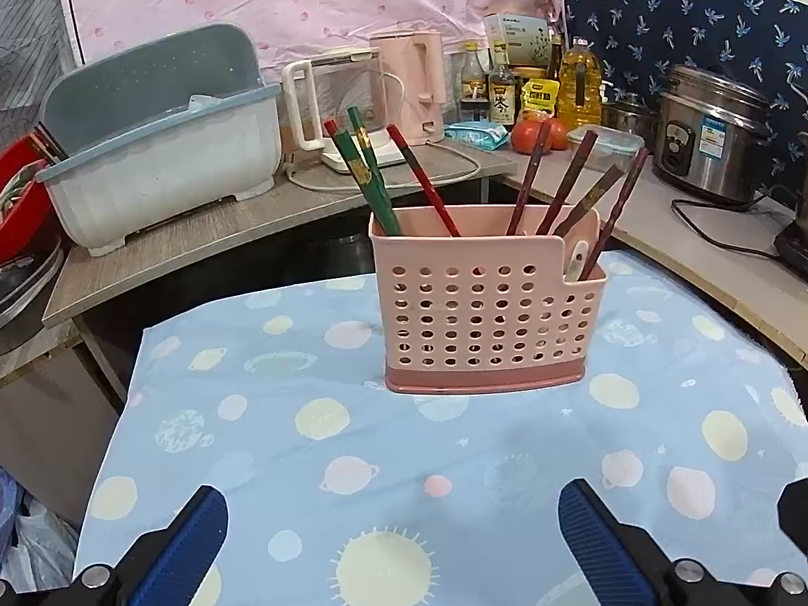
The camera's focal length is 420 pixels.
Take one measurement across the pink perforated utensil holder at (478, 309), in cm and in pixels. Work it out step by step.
Real size ≈ 15.9 cm
Edges: (486, 205), (492, 391)
Apparent size = √((492 − 486)² + (391 − 205)²) = 186 px
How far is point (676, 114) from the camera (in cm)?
56.2
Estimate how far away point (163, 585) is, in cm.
7.2
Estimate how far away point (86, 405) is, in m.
0.601
